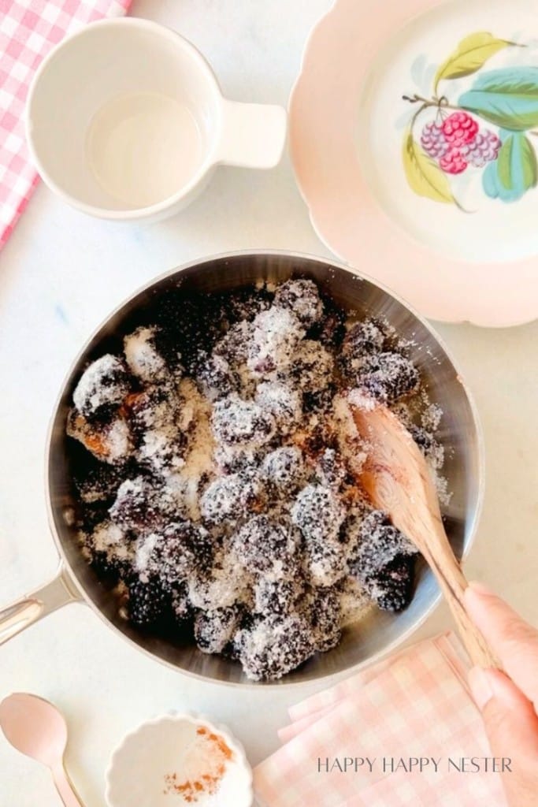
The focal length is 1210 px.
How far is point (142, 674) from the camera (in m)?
0.63
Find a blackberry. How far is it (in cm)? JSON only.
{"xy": [274, 646], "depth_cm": 55.7}
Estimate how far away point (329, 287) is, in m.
0.59
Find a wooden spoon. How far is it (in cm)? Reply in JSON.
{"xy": [415, 511], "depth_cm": 56.2}
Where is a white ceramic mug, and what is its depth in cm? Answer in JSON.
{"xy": [138, 122], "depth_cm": 62.2}
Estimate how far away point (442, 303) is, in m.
0.61
